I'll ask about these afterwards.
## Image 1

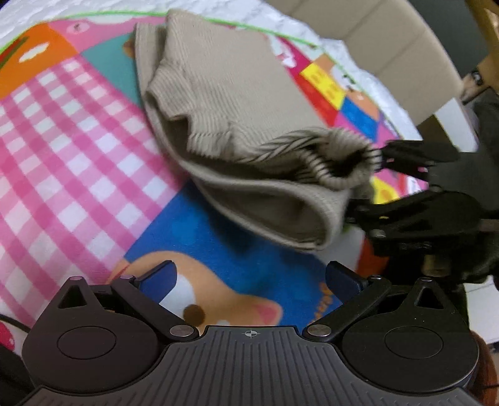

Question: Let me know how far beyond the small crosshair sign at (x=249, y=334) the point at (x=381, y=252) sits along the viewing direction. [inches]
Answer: Depth difference is 2.3 inches.

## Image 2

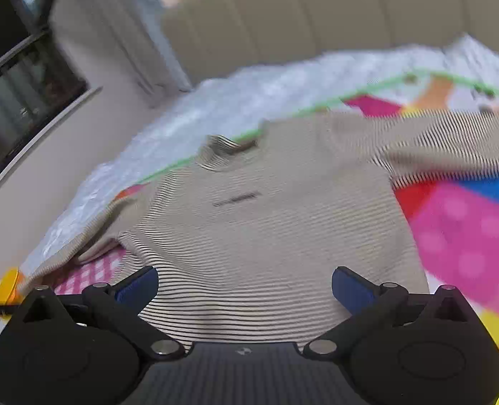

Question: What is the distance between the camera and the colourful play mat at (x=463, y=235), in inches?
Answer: Somewhere near 6.2 inches.

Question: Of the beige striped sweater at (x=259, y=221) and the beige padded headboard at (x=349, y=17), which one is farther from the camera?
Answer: Farther: the beige padded headboard

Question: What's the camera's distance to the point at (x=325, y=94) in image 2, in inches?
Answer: It's roughly 16.3 inches from the lens.

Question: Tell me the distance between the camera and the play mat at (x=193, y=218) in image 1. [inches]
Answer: About 6.2 inches.

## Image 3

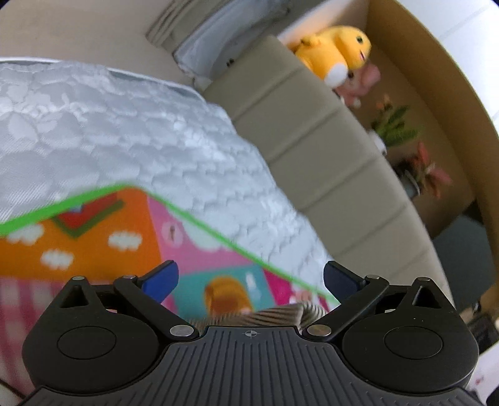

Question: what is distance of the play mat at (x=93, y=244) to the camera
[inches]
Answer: It's 7.0 inches away.

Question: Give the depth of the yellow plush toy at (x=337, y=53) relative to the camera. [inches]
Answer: Close to 28.5 inches.

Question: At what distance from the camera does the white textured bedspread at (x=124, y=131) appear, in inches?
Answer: The depth is 12.5 inches.

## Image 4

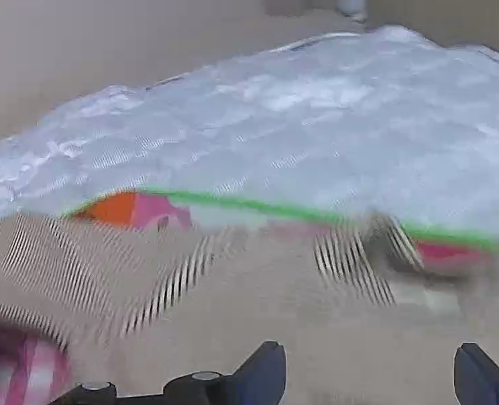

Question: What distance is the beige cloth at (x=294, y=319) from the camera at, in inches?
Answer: Roughly 9.5 inches from the viewpoint.

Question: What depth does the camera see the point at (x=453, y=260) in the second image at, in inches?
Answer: 5.9 inches from the camera.

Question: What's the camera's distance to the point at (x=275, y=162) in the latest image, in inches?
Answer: Somewhere near 17.2 inches.

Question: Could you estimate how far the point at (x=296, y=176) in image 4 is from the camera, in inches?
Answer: Estimated at 16.0 inches.

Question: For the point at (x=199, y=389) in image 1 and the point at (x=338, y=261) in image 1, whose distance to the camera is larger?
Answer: The point at (x=338, y=261) in image 1, it's more distant.

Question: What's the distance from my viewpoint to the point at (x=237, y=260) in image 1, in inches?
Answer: The depth is 6.4 inches.

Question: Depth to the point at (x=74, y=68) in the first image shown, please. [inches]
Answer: 5.6 inches from the camera.

